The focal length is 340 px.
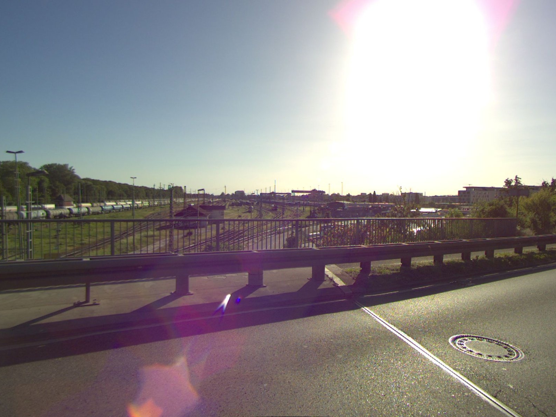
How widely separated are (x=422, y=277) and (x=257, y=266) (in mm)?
3852

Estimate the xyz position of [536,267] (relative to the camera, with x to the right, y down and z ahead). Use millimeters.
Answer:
(7116, 1562, 9062)

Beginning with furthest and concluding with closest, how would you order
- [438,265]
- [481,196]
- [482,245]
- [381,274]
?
[481,196] → [482,245] → [438,265] → [381,274]

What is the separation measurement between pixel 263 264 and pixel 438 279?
165 inches

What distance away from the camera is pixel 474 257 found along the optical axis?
29.4 feet

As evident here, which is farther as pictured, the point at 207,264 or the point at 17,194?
the point at 17,194

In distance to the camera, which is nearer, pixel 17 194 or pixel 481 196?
pixel 481 196

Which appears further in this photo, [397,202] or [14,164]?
[14,164]

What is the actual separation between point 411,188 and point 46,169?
18.9 meters

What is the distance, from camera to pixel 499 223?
54.4ft

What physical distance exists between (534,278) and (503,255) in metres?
2.11

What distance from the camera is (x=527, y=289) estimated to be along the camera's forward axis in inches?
259

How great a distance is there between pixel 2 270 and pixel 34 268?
328 mm

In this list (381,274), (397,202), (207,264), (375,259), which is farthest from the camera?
(397,202)

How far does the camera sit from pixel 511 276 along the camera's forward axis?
25.9 feet

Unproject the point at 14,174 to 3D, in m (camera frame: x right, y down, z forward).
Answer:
(-19.04, -2.35, 25.70)

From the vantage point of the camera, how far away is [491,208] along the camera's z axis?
18.8 metres

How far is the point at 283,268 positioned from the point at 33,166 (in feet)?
43.8

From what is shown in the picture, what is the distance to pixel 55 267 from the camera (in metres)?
4.61

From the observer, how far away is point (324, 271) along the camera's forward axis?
720 centimetres

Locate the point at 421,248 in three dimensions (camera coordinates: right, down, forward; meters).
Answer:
(3.45, 0.93, 8.05)

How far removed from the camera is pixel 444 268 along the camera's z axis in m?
8.02

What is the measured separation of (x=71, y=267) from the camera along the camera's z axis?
471 cm
